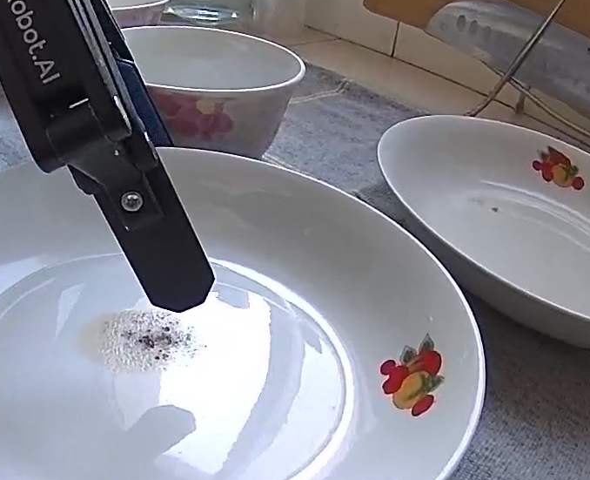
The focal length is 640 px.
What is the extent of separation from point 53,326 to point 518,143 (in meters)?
0.276

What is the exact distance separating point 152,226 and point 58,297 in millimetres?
54

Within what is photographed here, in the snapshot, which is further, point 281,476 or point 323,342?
point 323,342

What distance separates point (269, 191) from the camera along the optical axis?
0.216 meters

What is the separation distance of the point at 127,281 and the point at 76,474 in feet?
0.231

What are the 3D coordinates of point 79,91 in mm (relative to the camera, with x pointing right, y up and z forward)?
(-39, 29, 116)

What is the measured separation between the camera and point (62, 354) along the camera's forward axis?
6.60 inches

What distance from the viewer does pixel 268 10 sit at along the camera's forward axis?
0.563m

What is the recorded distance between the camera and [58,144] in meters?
0.116

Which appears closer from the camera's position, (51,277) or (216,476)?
(216,476)

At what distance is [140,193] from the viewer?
5.67 inches

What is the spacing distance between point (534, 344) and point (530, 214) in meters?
0.103

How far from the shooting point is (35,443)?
144mm

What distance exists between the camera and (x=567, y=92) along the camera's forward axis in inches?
15.72

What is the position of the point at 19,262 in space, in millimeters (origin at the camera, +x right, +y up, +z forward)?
(-84, -6, 187)

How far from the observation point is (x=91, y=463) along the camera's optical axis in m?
0.143

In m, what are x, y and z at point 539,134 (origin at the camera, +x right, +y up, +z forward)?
(0.141, 0.063, 0.352)

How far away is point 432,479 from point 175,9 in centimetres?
54.0

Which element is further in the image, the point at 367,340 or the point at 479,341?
the point at 367,340

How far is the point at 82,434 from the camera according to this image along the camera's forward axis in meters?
0.149

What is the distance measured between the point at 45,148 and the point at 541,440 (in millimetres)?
173
